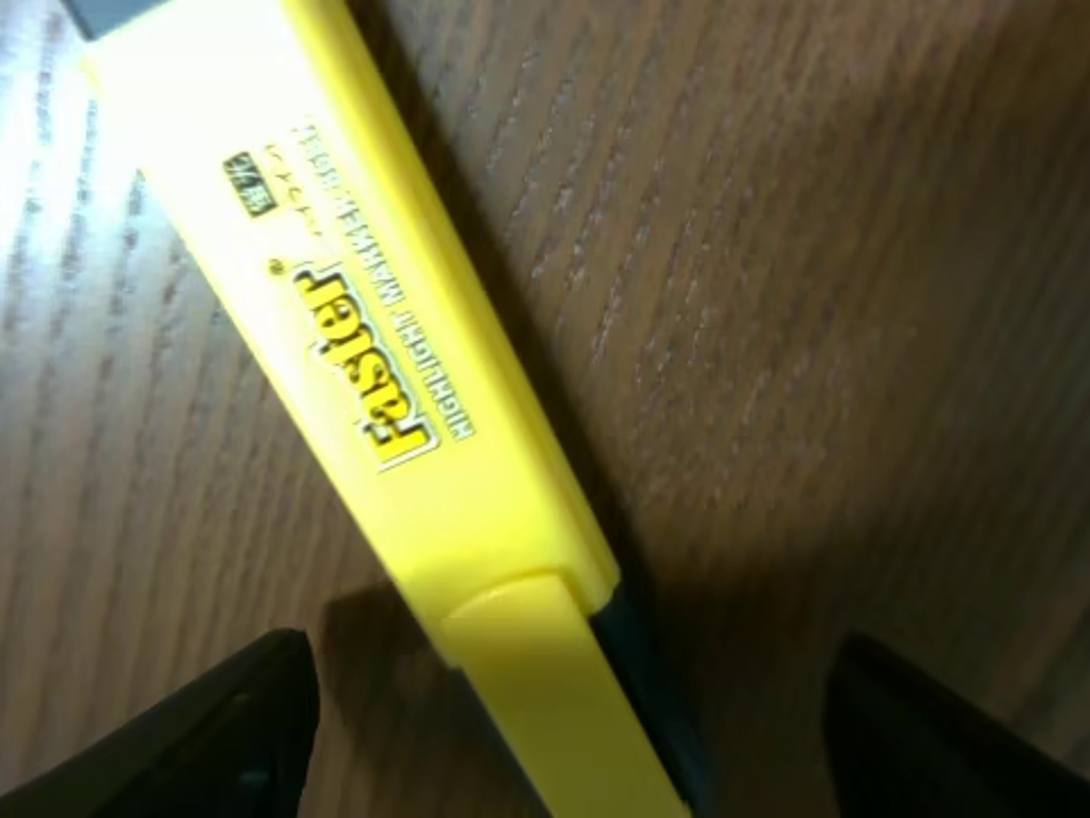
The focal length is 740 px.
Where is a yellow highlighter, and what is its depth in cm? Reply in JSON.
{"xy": [237, 82], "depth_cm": 6.7}
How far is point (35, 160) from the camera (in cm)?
8.2
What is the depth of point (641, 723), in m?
0.090
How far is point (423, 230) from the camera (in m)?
0.073
